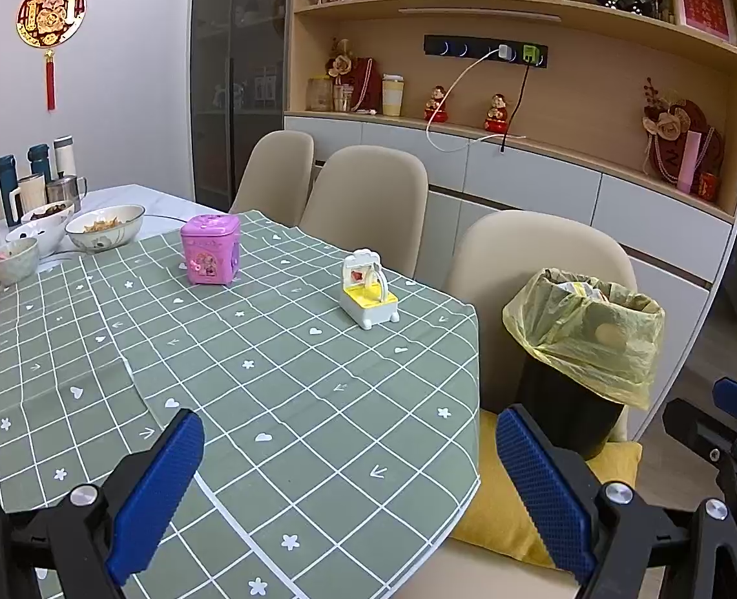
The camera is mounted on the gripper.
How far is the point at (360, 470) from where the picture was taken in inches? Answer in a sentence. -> The distance between the camera and the point at (360, 470) comes out to 12.4 inches.
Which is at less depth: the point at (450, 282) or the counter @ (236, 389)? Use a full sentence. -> Of the two, the point at (450, 282) and the counter @ (236, 389), the one nearest the camera is the counter @ (236, 389).
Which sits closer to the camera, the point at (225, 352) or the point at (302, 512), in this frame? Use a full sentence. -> Of the point at (225, 352) and the point at (302, 512), nearest the camera position is the point at (302, 512).
